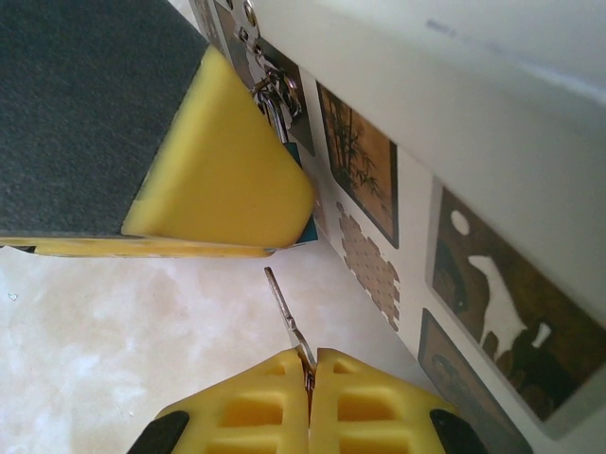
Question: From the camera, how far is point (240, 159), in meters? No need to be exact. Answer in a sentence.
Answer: Point (240, 159) lies at roughly 0.07m from the camera.

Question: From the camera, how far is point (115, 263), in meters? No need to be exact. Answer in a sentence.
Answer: Point (115, 263) lies at roughly 0.19m from the camera.

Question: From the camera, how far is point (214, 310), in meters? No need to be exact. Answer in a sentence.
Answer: Point (214, 310) lies at roughly 0.17m from the camera.

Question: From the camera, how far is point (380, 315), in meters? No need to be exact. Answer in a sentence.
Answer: Point (380, 315) lies at roughly 0.15m from the camera.

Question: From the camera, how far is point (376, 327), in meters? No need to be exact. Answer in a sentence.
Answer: Point (376, 327) lies at roughly 0.14m from the camera.

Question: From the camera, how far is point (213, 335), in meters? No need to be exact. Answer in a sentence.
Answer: Point (213, 335) lies at roughly 0.16m from the camera.

